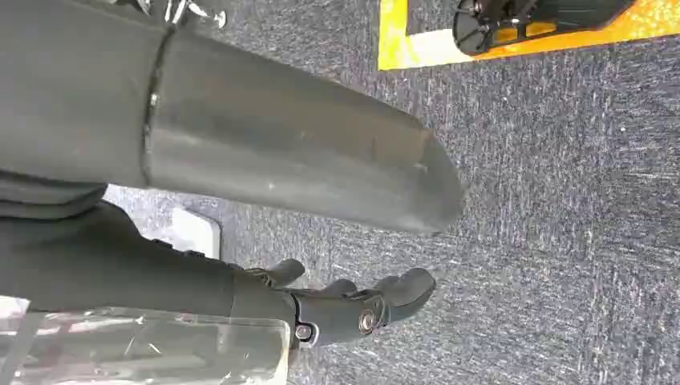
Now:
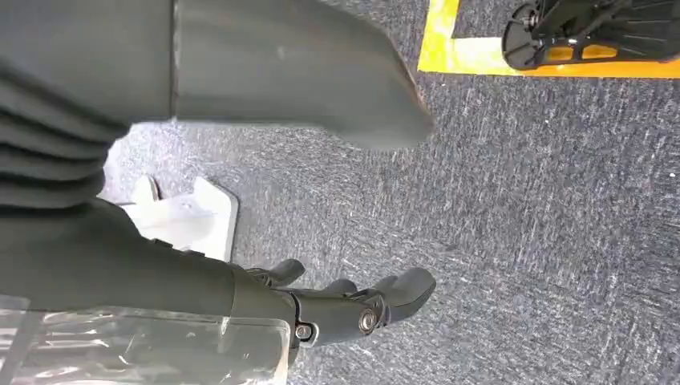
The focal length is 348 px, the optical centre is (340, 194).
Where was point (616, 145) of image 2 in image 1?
[570, 110]
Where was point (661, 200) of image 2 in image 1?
[617, 154]
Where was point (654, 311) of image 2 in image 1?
[630, 257]
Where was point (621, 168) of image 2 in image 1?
[578, 130]
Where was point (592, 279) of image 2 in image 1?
[571, 238]
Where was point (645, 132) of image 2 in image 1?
[593, 95]
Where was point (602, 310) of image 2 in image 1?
[585, 266]
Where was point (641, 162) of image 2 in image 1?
[594, 122]
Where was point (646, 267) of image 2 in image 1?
[616, 217]
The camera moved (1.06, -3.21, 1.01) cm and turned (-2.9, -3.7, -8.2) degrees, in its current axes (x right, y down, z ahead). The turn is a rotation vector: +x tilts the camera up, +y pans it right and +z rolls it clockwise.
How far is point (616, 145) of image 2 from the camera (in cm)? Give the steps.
Match in image 1: (570, 110)
Lens distortion: small
Corrected for the turn = (570, 110) rotated by (2.9, 3.7, 8.2) degrees = (618, 124)
Shift in y = 124 - 145 = -21 px
Pixels from centre = 124 - 194 = -70 px
Depth = (focal length * move down - pixels from centre * move ahead) / shift = (348 * (-3.21) - (-70) * 1.01) / (-21) = (-1117.08 - (-70.7)) / (-21) = -1046.38 / (-21) = 49.8 cm
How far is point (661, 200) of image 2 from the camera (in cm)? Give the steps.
Match in image 1: (617, 154)
Lens distortion: small
Corrected for the turn = (617, 154) rotated by (2.9, 3.7, 8.2) degrees = (661, 177)
Shift in y = 177 - 200 = -23 px
Pixels from centre = 177 - 194 = -17 px
Depth = (focal length * move down - pixels from centre * move ahead) / shift = (348 * (-3.21) - (-17) * 1.01) / (-23) = (-1117.08 - (-17.17)) / (-23) = -1099.91 / (-23) = 47.8 cm
